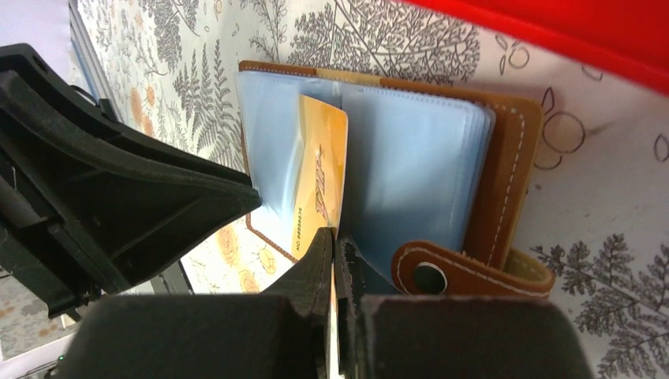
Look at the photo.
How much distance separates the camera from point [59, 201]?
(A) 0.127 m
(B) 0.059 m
(A) 0.127 m
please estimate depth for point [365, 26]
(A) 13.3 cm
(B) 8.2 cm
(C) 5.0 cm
(A) 13.3 cm
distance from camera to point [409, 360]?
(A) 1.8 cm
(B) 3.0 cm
(B) 3.0 cm
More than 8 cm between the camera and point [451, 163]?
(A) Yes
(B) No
(A) Yes
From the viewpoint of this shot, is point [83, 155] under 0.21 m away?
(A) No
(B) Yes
(B) Yes
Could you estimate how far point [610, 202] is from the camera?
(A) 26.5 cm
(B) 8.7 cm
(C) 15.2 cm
(B) 8.7 cm
